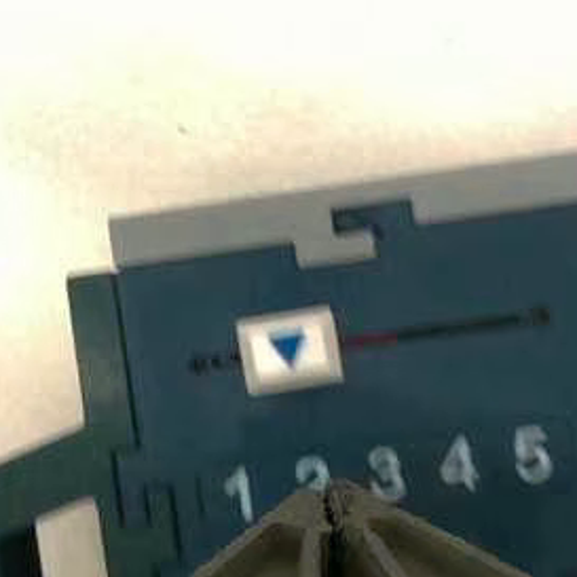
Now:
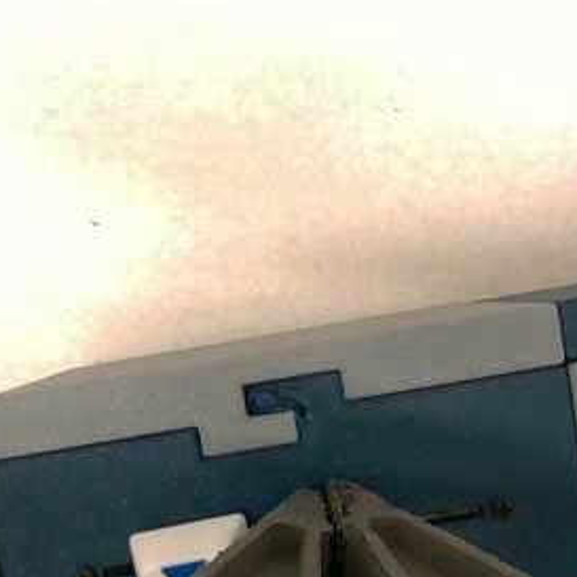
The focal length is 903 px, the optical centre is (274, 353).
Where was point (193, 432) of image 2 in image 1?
[290, 247]
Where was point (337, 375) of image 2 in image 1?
[408, 204]
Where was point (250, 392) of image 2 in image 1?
[337, 216]
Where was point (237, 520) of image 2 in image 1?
[324, 319]
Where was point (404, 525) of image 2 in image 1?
on the gripper
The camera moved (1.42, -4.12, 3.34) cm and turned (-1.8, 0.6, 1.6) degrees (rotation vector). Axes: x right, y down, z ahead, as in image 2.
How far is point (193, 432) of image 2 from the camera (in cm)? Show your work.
Same point in image 1: (290, 247)
Lens distortion: small
Corrected for the turn = (290, 247) rotated by (1.8, -0.6, -1.6) degrees = (277, 218)
Parallax in y = 218 - 432 = -214 px
Pixels from centre = 218 - 353 = -135 px
Depth = (focal length * move down - pixels from centre * move ahead) / parallax = (903 * (-4.12) - (-135) * 3.34) / (-214) = (-3720.36 - (-450.9)) / (-214) = -3269.46 / (-214) = 15.3 cm
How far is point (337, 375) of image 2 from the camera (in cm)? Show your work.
Same point in image 1: (408, 204)
Lens distortion: small
Corrected for the turn = (408, 204) rotated by (1.8, -0.6, -1.6) degrees = (394, 171)
Parallax in y = 171 - 375 = -204 px
Pixels from centre = 171 - 353 = -182 px
Depth = (focal length * move down - pixels from centre * move ahead) / parallax = (903 * (-4.12) - (-182) * 3.34) / (-204) = (-3720.36 - (-607.88)) / (-204) = -3112.48 / (-204) = 15.3 cm
